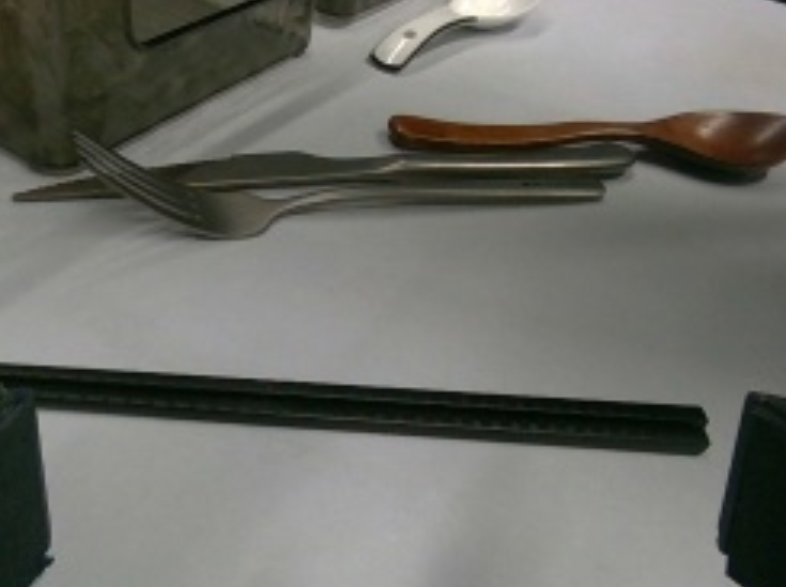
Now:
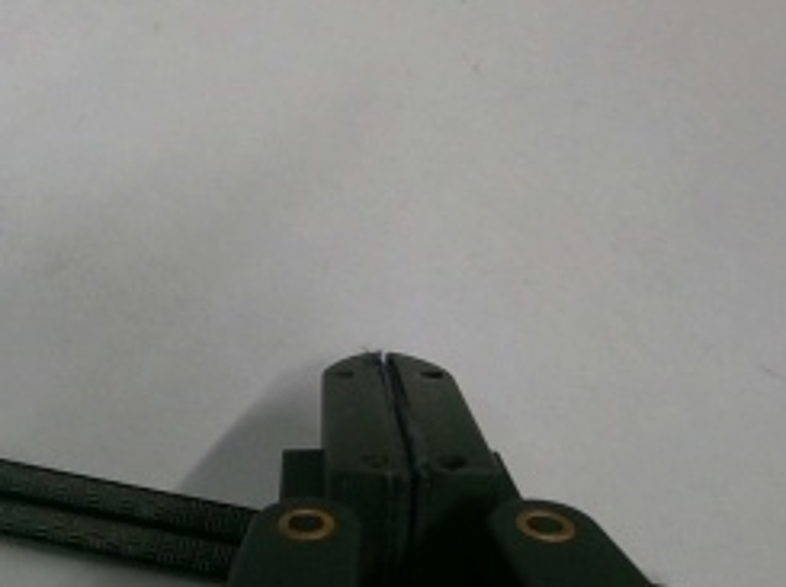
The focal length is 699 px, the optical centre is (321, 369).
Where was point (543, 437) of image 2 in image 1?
[661, 559]
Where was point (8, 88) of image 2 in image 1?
[242, 338]
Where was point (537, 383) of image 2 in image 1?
[646, 519]
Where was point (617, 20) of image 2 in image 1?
[636, 266]
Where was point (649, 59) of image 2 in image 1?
[665, 290]
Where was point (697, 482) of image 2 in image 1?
out of view
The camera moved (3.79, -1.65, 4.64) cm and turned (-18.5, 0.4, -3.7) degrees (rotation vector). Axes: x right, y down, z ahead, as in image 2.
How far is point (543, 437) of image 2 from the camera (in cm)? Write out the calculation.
Same point in image 1: (661, 559)
Lens distortion: small
With the camera's turn undone = (661, 559) rotated by (18.5, -0.4, 3.7) degrees = (637, 349)
Disparity in x = 637 − 543 = 94 px
Pixels from centre = 637 − 321 = 316 px
Depth = (focal length × move right − pixels from centre × move ahead) ÷ disparity = (699 × 3.79 − 316 × 4.64) ÷ 94 = (2649.21 − 1466.24) ÷ 94 = 1182.97 ÷ 94 = 12.6 cm
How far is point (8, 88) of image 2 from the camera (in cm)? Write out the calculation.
Same point in image 1: (242, 338)
Lens distortion: small
With the camera's turn undone = (242, 338) rotated by (18.5, -0.4, 3.7) degrees = (241, 94)
Disparity in x = 241 − 8 = 233 px
Pixels from centre = 241 − 321 = -80 px
Depth = (focal length × move right − pixels from centre × move ahead) ÷ disparity = (699 × 3.79 − (-80) × 4.64) ÷ 233 = (2649.21 − (-371.2)) ÷ 233 = 3020.41 ÷ 233 = 13.0 cm
